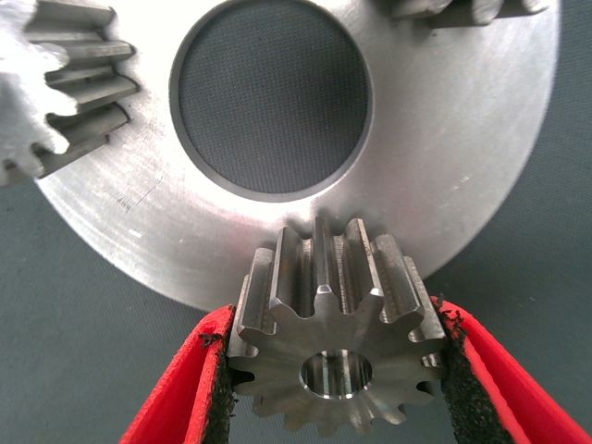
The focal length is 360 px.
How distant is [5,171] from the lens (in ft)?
0.220

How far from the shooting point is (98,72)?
0.076 m

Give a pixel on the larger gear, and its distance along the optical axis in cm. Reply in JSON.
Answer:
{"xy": [337, 342], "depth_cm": 7.5}

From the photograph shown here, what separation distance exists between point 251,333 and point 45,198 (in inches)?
3.11

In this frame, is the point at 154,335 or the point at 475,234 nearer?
the point at 475,234

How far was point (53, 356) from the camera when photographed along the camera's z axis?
134mm

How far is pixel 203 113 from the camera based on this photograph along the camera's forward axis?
3.70 inches

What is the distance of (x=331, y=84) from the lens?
92mm

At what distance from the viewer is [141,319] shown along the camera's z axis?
12.6cm

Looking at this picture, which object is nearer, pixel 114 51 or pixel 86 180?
pixel 114 51

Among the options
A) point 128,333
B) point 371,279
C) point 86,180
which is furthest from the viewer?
point 128,333

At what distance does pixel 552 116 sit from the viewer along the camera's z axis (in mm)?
93

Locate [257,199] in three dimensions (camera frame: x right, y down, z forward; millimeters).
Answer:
(-13, -5, 101)

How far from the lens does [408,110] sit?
90mm

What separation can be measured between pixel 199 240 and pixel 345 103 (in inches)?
2.27

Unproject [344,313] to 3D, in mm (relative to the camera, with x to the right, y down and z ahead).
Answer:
(9, 19, 72)

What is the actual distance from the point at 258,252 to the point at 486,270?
0.250 feet

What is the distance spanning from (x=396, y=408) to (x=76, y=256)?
106mm
